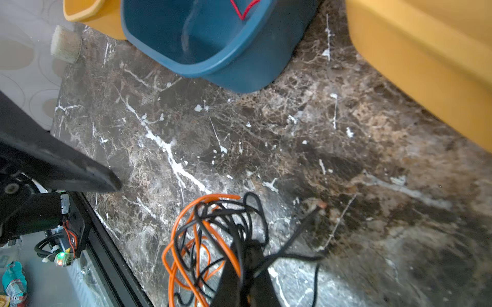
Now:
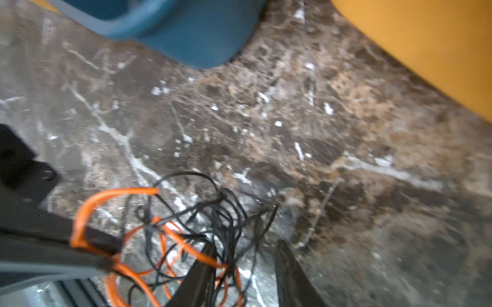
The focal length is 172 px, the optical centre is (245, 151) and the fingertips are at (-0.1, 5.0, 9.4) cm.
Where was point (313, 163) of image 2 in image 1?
[335, 177]
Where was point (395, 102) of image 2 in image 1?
[408, 131]
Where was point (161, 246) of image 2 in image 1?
[194, 241]
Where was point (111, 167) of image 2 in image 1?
[153, 169]
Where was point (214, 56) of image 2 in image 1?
[253, 85]
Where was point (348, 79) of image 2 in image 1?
[368, 109]
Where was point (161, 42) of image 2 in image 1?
[218, 78]
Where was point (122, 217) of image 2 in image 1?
[161, 213]
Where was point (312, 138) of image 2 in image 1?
[334, 156]
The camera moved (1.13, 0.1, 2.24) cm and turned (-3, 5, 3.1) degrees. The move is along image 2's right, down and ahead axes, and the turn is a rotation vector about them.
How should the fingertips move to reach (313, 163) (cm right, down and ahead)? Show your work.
Same point in image 1: (335, 177)
Lens distortion: small
Corrected for the turn = (335, 177) rotated by (3, -5, -3.1) degrees = (317, 163)
Shift in x = 317 - 313 = 4 px, too small to triangulate
Depth ≈ 10.0 cm
Right of the camera = (x - centre x) * depth / focal length = (313 - 245) * 10.0 / 172 = 4.0 cm
Down from the camera = (y - centre y) * depth / focal length = (163 - 151) * 10.0 / 172 = 0.7 cm
From the fingertips = (right, down, depth) - fingertips = (4.0, 0.7, 10.0) - (-0.1, 5.0, 9.4) = (4.1, -4.3, 0.6) cm
Between the fingers? no
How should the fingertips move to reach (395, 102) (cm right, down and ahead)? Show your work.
Same point in image 1: (408, 131)
Lens distortion: small
Corrected for the turn = (408, 131) rotated by (3, -5, -3.1) degrees = (381, 116)
Shift in x = 381 - 395 = -14 px
Pixels from centre = 381 - 245 = 136 px
Depth = (focal length * move right - pixels from centre * move ahead) / shift = (172 * 1.13 - 136 * 2.24) / (-14) = (194.36 - 304.64) / (-14) = -110.28 / (-14) = 7.9 cm
Right of the camera ≈ 6.9 cm
Down from the camera ≈ -2.1 cm
From the fingertips = (right, down, depth) - fingertips = (6.9, -2.1, 7.9) - (-0.1, 5.0, 9.4) = (7.0, -7.1, -1.5) cm
Between the fingers? no
